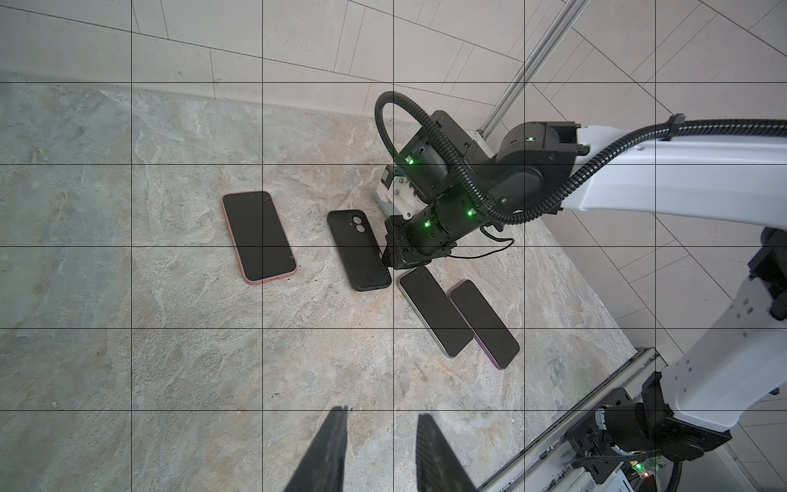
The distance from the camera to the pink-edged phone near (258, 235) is 0.407 m.
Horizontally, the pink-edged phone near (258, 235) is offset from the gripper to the left.
